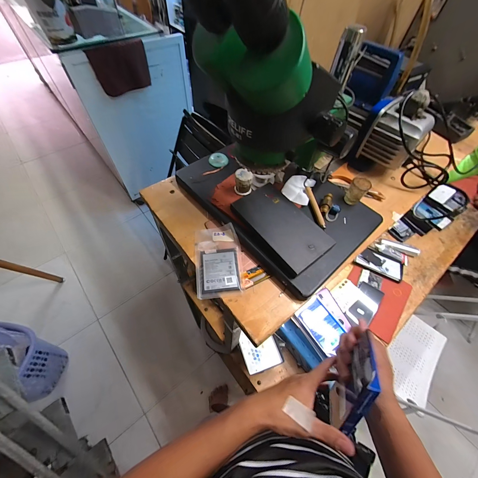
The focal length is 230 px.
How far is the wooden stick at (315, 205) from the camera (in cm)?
45.7
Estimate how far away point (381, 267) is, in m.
0.867
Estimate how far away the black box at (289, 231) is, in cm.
42.0
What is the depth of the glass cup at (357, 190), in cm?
47.2
